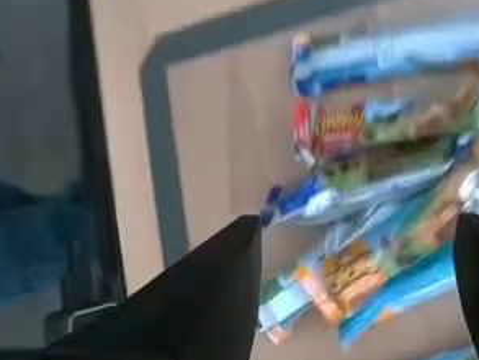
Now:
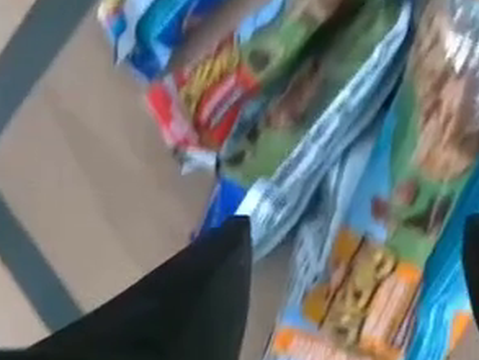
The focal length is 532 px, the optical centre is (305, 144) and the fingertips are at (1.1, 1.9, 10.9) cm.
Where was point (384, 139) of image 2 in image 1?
[405, 212]
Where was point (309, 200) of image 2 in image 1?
[351, 212]
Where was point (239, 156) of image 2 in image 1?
[331, 172]
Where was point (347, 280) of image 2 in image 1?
[350, 264]
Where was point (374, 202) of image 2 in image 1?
[384, 237]
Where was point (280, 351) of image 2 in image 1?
[296, 275]
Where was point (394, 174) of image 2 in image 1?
[400, 231]
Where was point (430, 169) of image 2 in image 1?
[418, 239]
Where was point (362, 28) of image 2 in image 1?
[428, 154]
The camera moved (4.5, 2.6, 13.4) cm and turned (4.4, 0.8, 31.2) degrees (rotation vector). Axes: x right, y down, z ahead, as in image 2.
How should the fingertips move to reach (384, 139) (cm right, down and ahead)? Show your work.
Match in image 1: (405, 212)
Lens distortion: small
Corrected for the turn = (405, 212) rotated by (-4.4, -0.8, -31.2) degrees = (430, 191)
Shift in y = 191 - 139 = 52 px
Pixels from centre = 191 - 144 = 47 px
Depth = (focal length * move down - pixels from centre * move ahead) / shift = (532 * 2.6 - 47 * 13.4) / 52 = (1383.2 - 629.8) / 52 = 753.4 / 52 = 14.5 cm
Right of the camera = (x - centre x) * depth / focal length = (384 - 305) * 14.5 / 532 = 2.2 cm
Down from the camera = (y - centre y) * depth / focal length = (139 - 144) * 14.5 / 532 = -0.1 cm
Offset = (right, down, depth) - fingertips = (2.2, -0.1, 14.5) - (1.1, 1.9, 10.9) = (1.1, -2.0, 3.6) cm
Between the fingers? no
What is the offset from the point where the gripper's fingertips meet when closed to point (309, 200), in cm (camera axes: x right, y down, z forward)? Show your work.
Match in image 1: (351, 212)
Lens distortion: small
Corrected for the turn = (351, 212) rotated by (-4.4, -0.8, -31.2) degrees = (384, 220)
Shift in x = 384 - 309 = 75 px
Pixels from centre = 384 - 305 = 79 px
Depth = (focal length * move right - pixels from centre * move ahead) / shift = (532 * 4.5 - 79 * 13.4) / 75 = (2394 - 1058.6) / 75 = 1335.4 / 75 = 17.8 cm
Right of the camera = (x - centre x) * depth / focal length = (309 - 305) * 17.8 / 532 = 0.1 cm
Down from the camera = (y - centre y) * depth / focal length = (200 - 144) * 17.8 / 532 = 1.9 cm
Offset = (right, down, depth) - fingertips = (0.1, 1.9, 17.8) - (1.1, 1.9, 10.9) = (-1.0, 0.0, 6.9) cm
Between the fingers? no
